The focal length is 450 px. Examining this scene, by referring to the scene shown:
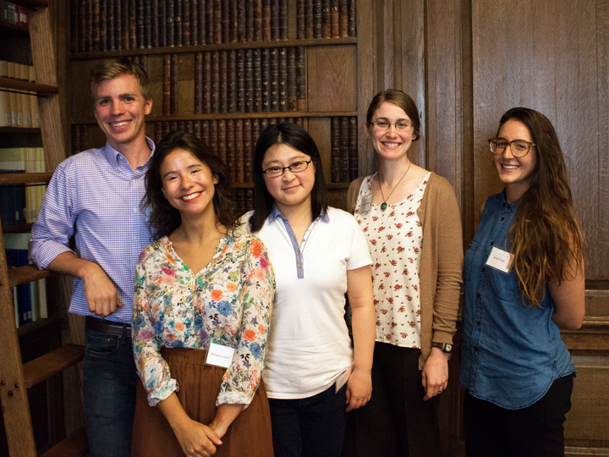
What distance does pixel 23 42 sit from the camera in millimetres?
2721

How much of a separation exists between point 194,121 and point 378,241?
1.36 metres

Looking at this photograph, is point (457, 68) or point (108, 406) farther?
point (457, 68)

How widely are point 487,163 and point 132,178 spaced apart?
171 centimetres

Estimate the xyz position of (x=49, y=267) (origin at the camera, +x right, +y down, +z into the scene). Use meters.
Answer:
(-0.99, 0.15, 1.74)

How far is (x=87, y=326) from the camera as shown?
1.79m

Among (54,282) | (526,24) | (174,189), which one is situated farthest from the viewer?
(54,282)

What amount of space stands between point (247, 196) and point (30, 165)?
4.28 feet

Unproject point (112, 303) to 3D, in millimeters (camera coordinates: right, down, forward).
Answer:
(-681, 266, 1597)

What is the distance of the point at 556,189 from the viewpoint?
154cm

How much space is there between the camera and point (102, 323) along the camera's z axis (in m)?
1.73

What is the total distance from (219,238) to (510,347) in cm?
110

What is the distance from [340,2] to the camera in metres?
2.39

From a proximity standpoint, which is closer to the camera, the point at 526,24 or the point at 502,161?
the point at 502,161

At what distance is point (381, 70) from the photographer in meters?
2.37

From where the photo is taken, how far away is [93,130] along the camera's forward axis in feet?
8.87

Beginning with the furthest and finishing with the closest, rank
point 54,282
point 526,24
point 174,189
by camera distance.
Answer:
point 54,282, point 526,24, point 174,189

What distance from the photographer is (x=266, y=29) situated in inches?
96.2

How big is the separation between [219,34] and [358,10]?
77 cm

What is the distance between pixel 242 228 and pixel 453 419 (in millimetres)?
1639

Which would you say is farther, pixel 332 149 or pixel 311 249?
pixel 332 149

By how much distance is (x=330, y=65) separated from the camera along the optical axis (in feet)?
7.98

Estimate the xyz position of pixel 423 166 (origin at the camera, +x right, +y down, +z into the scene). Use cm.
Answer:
(63, -33, 236)
